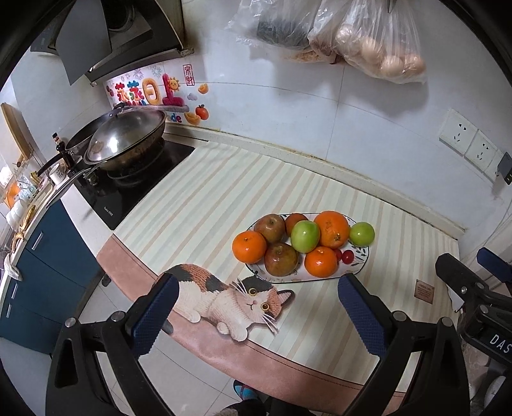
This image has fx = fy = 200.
If the oval plate at column 363, row 256 slid sideways at a constant speed, which way, right or left, would get it out of the photo later?
Left
With a horizontal ruler's zero at the left edge of the photo, which has the smaller reading, the big orange at column 331, row 229 or the small orange at column 248, row 247?
The small orange
If the photo were rotated 180 degrees, which side of the small orange at column 248, row 247 would the big orange at column 331, row 229 be on, left or right?
Left
